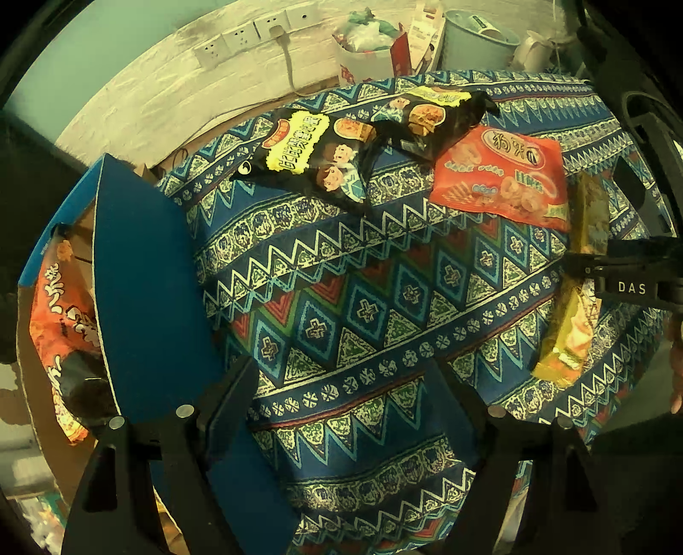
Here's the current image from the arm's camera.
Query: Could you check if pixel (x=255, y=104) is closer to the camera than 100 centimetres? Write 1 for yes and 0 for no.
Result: 1
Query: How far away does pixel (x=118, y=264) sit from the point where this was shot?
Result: Pixel (x=118, y=264) appears at a camera distance of 10.5 centimetres.
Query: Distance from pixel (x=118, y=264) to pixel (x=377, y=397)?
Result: The direct distance between pixel (x=377, y=397) and pixel (x=118, y=264) works out to 17.5 centimetres.
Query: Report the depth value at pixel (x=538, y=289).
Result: Looking through the camera, pixel (x=538, y=289) is about 17.2 centimetres away.
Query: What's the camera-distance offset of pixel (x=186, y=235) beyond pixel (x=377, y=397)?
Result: Seen from the camera, pixel (x=186, y=235) lies further off than pixel (x=377, y=397) by about 4.3 centimetres.
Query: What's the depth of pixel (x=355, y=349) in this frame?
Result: From the viewpoint of this photo, pixel (x=355, y=349) is 16.5 centimetres away.
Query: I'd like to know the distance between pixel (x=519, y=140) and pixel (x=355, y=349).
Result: From pixel (x=519, y=140) to pixel (x=355, y=349) it is 22.5 centimetres.
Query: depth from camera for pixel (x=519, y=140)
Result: The image puts pixel (x=519, y=140) at a depth of 16.4 centimetres.
